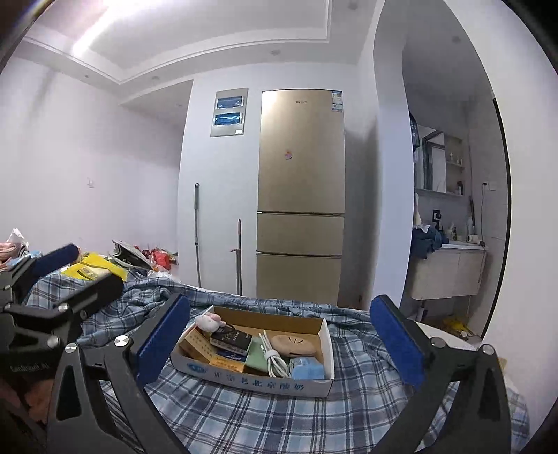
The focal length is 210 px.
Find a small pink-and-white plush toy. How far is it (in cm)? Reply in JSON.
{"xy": [209, 321], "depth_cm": 30.9}
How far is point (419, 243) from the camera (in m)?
1.224
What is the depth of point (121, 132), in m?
2.129
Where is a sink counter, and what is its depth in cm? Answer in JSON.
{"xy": [450, 269], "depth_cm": 117.8}
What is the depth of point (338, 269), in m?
1.255
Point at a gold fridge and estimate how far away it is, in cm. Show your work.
Pixel: (299, 195)
Opposite edges: (257, 194), (345, 197)
Span in the image = √((345 − 257)² + (197 − 194)²) = 88 px
Physical span ≈ 52.1 cm
Distance = focal length × physical span ÷ span in the image = 210 × 52.1 ÷ 88 = 124.3 cm
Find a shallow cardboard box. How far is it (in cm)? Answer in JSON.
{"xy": [251, 382], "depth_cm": 23.7}
